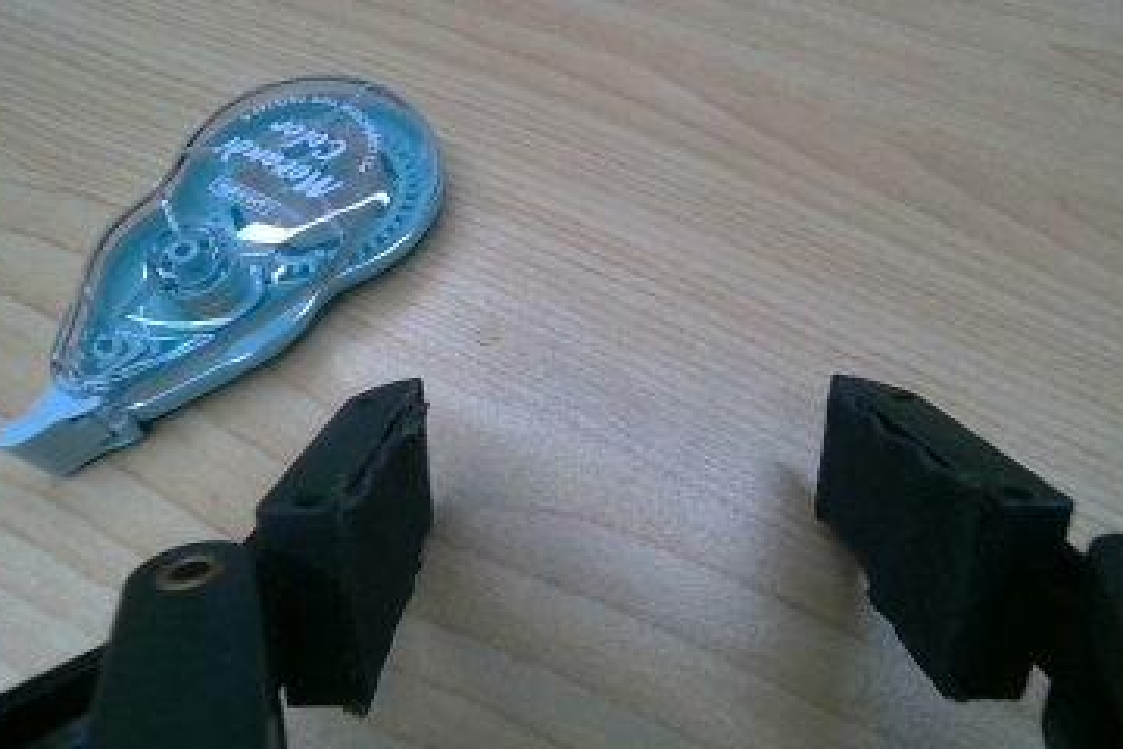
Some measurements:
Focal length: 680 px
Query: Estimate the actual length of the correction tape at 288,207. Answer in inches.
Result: about 3.2 in
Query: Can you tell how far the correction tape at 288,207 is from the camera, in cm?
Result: about 12.5 cm
